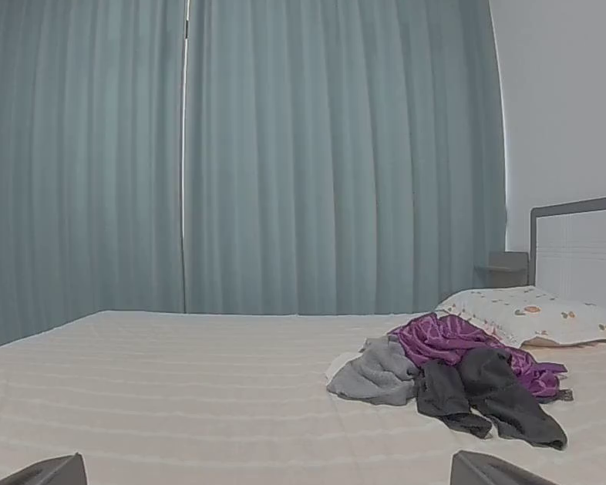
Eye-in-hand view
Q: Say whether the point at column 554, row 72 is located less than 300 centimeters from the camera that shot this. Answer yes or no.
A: Yes
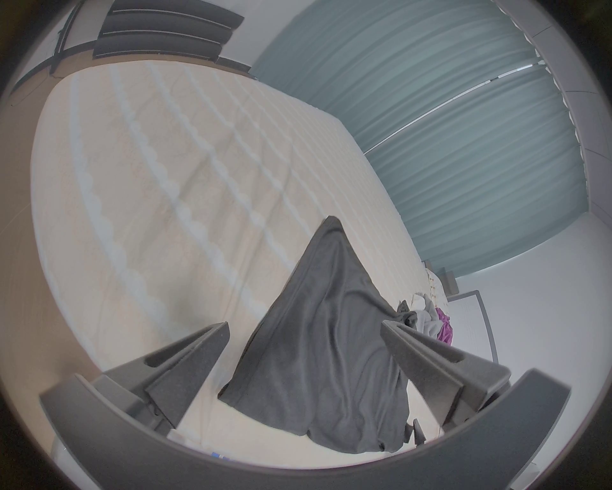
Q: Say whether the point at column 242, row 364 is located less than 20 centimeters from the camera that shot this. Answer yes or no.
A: Yes
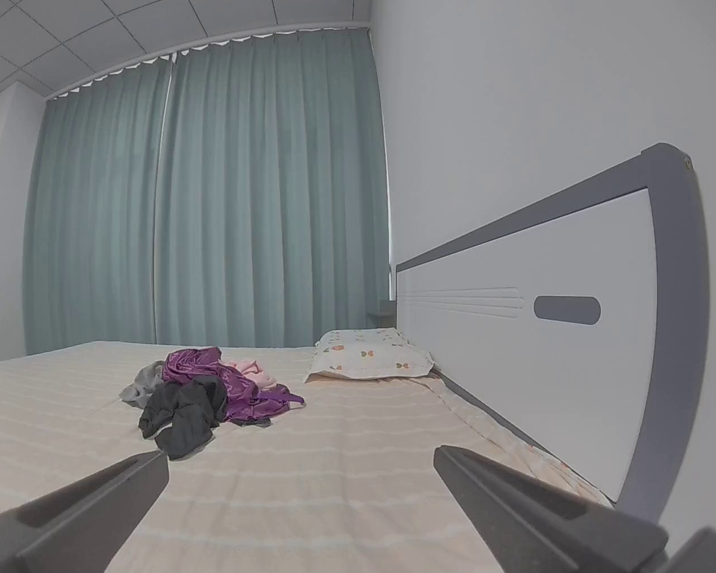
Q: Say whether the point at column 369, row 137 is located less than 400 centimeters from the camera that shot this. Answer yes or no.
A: Yes
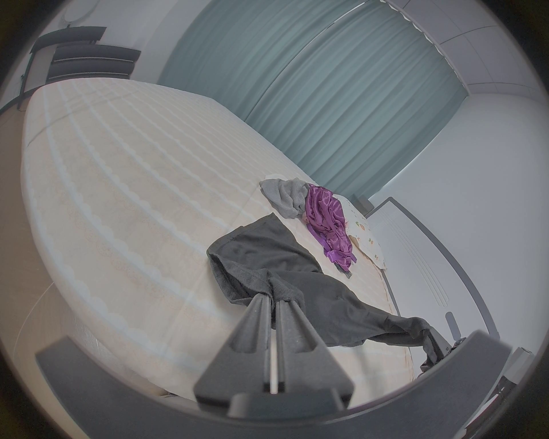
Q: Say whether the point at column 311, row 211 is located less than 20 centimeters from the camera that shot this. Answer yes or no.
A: No
